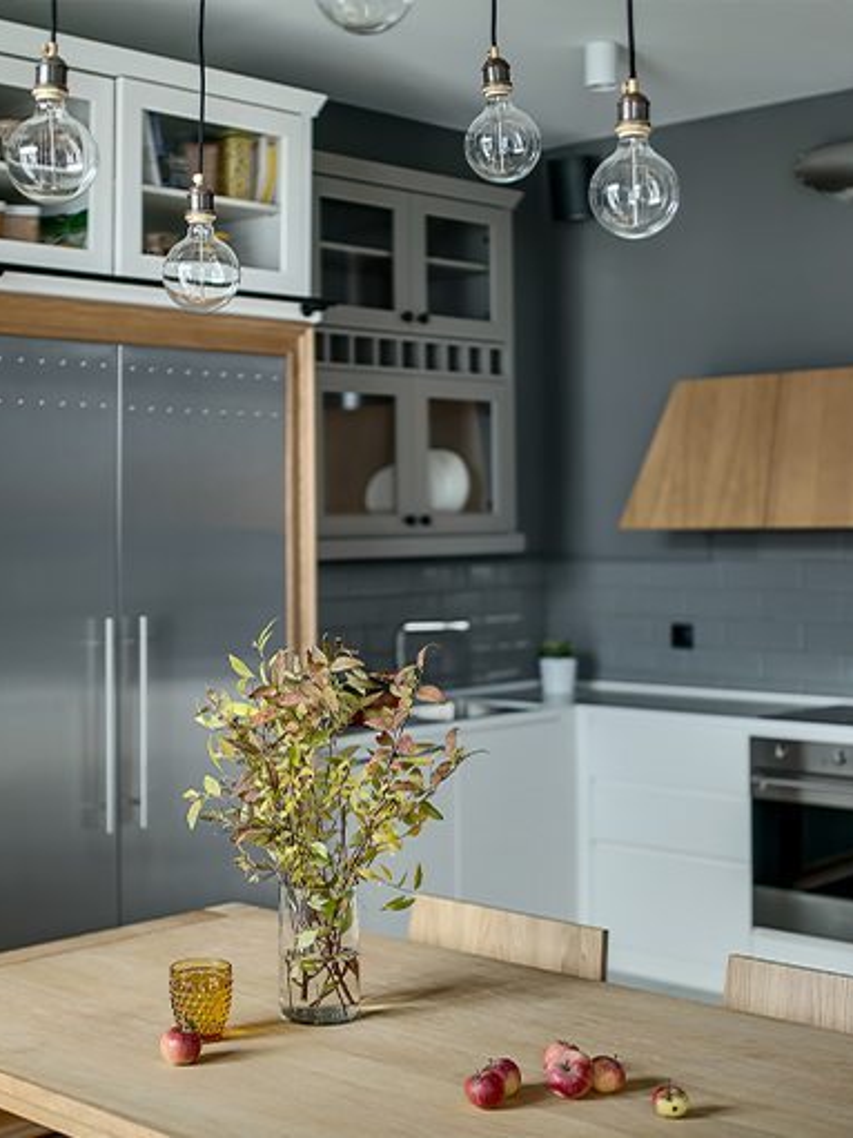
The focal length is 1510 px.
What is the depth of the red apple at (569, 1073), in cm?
184.3
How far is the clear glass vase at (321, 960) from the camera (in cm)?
212.5
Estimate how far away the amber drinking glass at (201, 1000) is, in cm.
204.5
